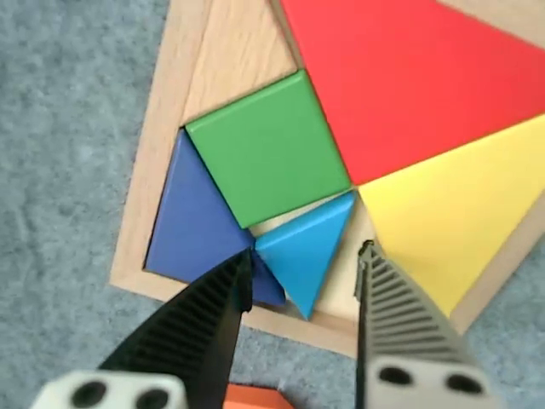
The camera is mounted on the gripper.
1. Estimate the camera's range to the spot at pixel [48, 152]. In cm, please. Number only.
12.1
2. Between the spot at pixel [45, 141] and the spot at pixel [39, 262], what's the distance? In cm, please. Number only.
4.6
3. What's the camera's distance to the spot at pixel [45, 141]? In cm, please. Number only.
12.0
